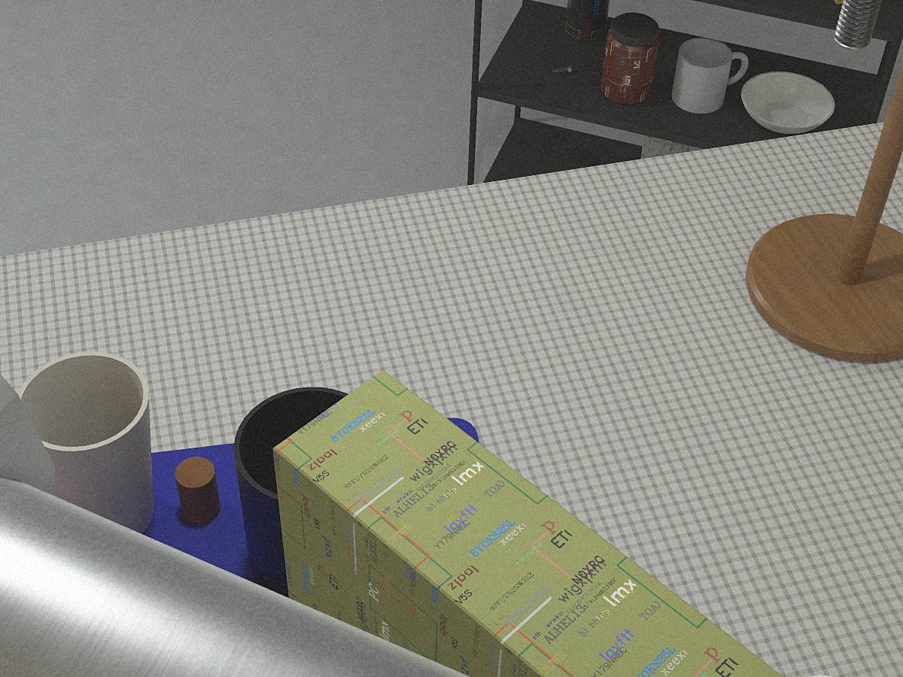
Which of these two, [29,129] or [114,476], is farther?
[29,129]

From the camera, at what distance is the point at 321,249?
1050mm

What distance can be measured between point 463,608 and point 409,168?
6.454ft

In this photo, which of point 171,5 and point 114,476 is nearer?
point 114,476

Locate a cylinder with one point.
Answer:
[198, 490]

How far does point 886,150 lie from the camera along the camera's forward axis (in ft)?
3.045

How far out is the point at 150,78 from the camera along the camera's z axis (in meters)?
2.575

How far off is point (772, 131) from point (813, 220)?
107.5cm

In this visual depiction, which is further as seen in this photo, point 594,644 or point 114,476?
point 114,476

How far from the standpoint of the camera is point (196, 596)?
30.7cm

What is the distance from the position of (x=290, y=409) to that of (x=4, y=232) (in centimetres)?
160.6

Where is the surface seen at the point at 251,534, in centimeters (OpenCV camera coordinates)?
(-11.5, 11.2, 80.6)

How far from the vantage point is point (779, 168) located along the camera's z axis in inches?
44.42

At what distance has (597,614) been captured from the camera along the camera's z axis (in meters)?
0.488

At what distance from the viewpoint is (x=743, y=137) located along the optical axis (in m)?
2.086

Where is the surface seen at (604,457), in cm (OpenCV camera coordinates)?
(10.0, 7.8, 91.9)

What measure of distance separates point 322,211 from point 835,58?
184.8 centimetres

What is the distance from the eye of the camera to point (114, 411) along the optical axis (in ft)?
2.792
